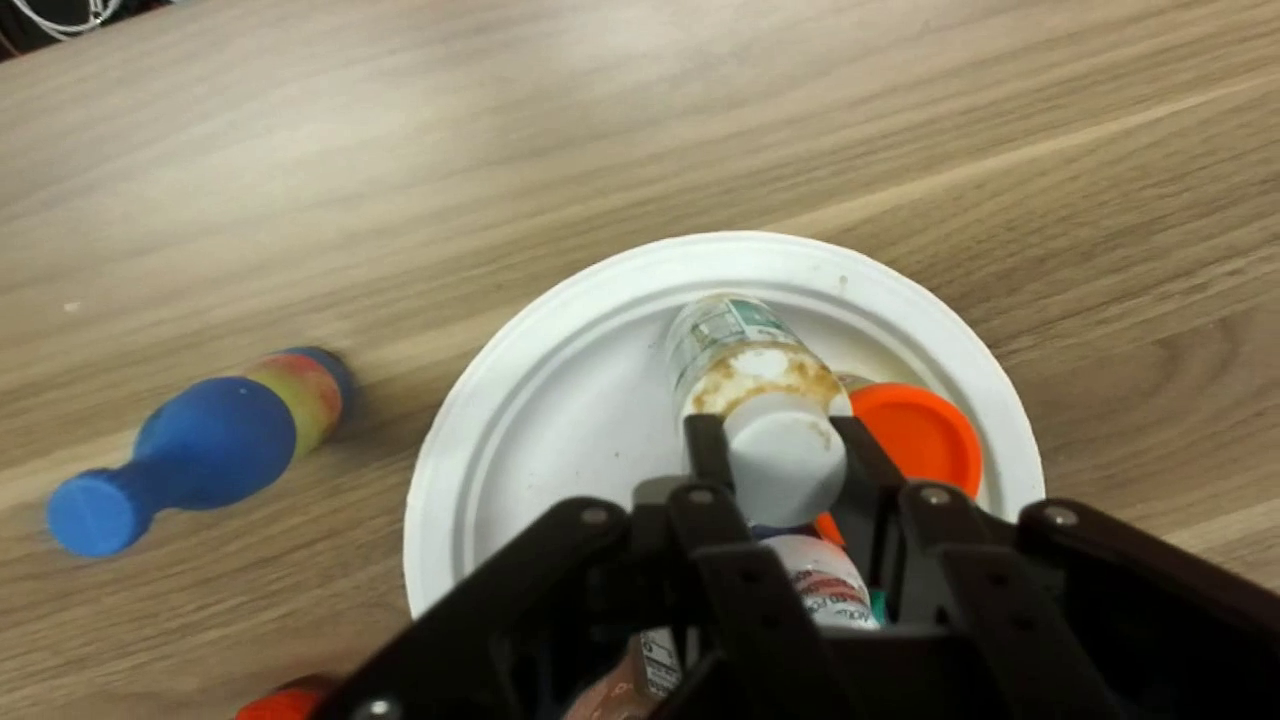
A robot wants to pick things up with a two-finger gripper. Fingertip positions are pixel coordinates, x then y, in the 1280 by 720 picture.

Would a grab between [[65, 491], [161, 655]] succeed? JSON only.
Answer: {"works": false, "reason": "misses"}

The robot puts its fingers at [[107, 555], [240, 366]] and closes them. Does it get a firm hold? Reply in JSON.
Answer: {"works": true}

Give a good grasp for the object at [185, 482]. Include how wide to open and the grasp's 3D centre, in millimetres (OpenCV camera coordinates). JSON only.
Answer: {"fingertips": [[56, 384], [307, 518]], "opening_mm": 62, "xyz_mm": [-107, 21, 171]}

